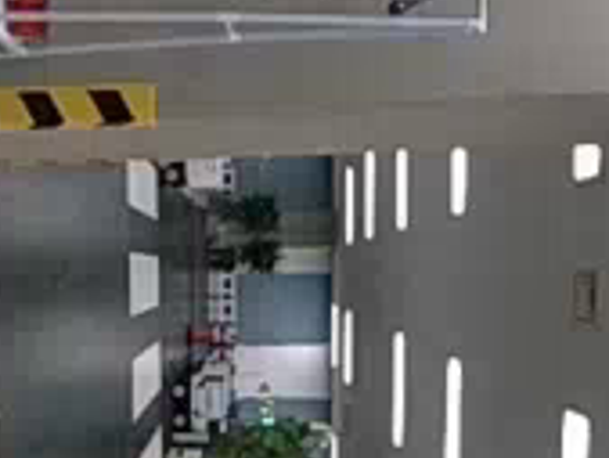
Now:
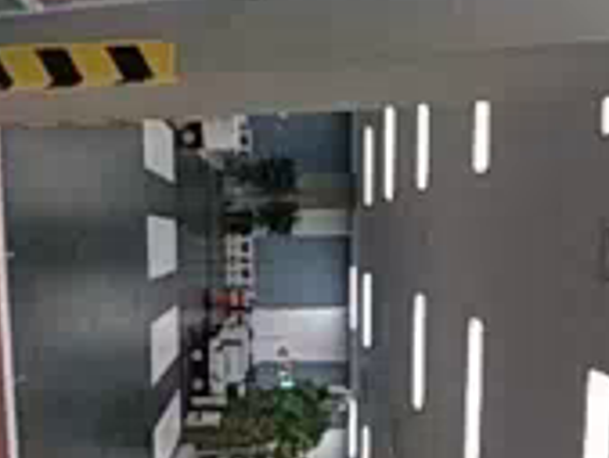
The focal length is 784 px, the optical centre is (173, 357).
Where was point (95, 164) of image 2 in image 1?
[78, 201]
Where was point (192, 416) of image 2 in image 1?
[174, 452]
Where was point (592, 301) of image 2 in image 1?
[567, 342]
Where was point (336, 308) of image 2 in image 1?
[318, 345]
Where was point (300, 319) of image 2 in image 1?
[282, 355]
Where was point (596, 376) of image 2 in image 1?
[571, 417]
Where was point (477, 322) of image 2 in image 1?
[455, 361]
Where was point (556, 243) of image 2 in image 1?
[532, 285]
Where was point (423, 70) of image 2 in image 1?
[398, 118]
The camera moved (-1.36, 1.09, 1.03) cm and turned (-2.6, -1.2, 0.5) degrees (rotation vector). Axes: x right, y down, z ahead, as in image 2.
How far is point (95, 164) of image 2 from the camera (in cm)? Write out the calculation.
Same point in image 1: (78, 201)
Lens distortion: small
Without the rotation = (78, 201) rotated by (2.6, 1.2, -0.5) degrees = (92, 165)
Disparity in x = 92 − 95 = -3 px, too small to triangulate
Estimated depth ≈ 475.8 cm
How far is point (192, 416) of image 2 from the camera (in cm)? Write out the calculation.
Same point in image 1: (174, 452)
Lens distortion: small
Without the rotation = (174, 452) rotated by (2.6, 1.2, -0.5) degrees = (191, 416)
Disparity in x = 191 − 192 = -1 px, too small to triangulate
Estimated depth ≈ 938.2 cm
